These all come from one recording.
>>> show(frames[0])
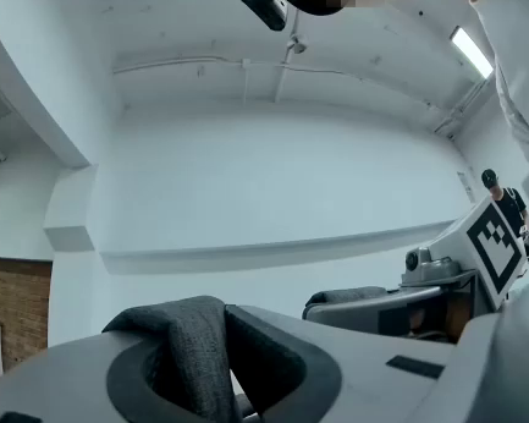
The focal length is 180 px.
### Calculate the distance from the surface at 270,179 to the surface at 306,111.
roughly 107 cm

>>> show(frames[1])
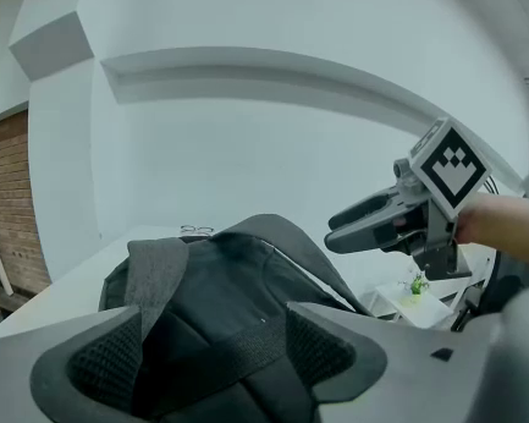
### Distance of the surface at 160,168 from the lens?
Estimated at 74 cm.

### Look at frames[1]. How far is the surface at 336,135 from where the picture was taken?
Around 85 cm.

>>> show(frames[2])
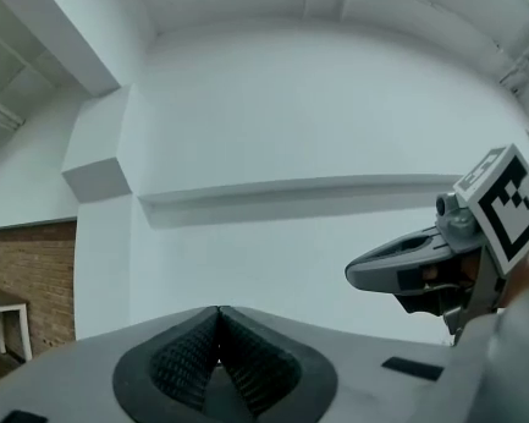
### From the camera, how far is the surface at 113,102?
That's 74 cm.

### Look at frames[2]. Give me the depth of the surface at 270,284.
I'd estimate 89 cm.

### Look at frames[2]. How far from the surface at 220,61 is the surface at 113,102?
The distance is about 75 cm.

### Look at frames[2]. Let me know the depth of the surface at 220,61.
About 105 cm.

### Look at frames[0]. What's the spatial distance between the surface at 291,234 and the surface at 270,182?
The distance is about 43 cm.

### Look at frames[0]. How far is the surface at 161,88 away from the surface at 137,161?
Roughly 91 cm in a straight line.

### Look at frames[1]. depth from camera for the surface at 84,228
The surface at 84,228 sits about 56 cm away.

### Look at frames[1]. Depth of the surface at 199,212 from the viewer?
Estimated at 82 cm.

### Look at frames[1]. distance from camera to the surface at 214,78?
I'd say 68 cm.

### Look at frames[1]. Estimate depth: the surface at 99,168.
55 cm, roughly.

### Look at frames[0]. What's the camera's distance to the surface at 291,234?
Its depth is about 133 cm.

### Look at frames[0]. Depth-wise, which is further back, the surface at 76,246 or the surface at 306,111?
Probably the surface at 306,111.

